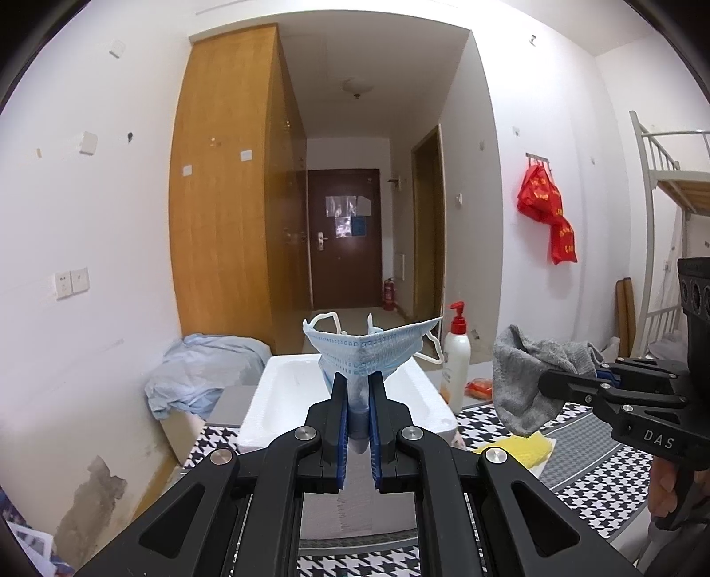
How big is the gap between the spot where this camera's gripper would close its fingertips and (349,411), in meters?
0.029

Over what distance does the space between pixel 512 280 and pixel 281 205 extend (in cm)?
155.4

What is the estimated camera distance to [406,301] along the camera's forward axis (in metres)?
3.388

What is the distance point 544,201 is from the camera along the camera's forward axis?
113.9cm

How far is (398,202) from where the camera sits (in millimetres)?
3369

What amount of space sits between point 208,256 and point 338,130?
2.955m

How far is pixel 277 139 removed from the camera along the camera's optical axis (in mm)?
1459

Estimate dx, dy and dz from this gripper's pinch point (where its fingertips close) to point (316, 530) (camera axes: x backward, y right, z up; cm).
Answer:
(-8.0, -4.1, -19.6)

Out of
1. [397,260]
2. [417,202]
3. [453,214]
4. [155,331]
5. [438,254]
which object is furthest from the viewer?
[397,260]

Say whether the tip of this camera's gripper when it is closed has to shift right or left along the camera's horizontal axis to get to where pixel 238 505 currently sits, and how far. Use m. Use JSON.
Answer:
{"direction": "left", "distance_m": 0.035}

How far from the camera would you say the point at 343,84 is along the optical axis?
193.8cm

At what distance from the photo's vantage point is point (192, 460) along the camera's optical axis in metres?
0.320

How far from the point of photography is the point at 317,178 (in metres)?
3.575

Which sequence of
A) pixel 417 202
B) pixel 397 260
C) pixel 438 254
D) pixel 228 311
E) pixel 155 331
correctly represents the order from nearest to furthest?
pixel 155 331 → pixel 228 311 → pixel 438 254 → pixel 417 202 → pixel 397 260

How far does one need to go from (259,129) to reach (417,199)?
1.920m

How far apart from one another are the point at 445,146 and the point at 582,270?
1417 mm

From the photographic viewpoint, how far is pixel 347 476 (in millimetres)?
189

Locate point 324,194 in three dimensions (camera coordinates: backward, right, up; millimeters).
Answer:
(-3639, -466, 1620)

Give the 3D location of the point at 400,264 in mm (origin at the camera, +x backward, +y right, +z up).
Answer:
(-3522, 578, 565)

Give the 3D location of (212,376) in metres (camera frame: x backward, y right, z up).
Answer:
(-1.047, -0.631, -0.300)

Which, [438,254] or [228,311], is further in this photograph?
[438,254]

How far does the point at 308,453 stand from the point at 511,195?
1610 mm

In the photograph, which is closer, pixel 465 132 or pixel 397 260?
pixel 465 132

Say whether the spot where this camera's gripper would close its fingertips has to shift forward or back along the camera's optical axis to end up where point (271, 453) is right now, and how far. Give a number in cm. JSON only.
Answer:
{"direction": "back", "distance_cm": 6.0}

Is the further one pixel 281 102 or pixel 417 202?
pixel 417 202

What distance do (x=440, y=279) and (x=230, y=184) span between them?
6.148 feet

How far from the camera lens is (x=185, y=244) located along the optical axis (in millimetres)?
1261
